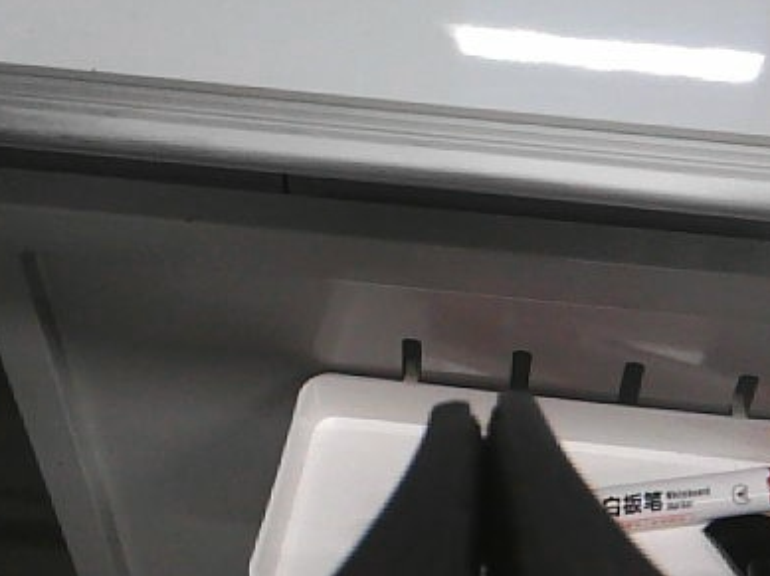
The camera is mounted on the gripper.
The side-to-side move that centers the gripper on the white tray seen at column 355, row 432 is 4.7 cm to the left.
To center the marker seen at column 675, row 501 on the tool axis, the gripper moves 6.8 cm to the right and 14.5 cm down.
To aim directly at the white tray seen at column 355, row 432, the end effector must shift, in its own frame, down.
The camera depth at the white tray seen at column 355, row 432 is 35.9 cm.
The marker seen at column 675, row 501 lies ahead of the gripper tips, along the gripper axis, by 18.3 cm.
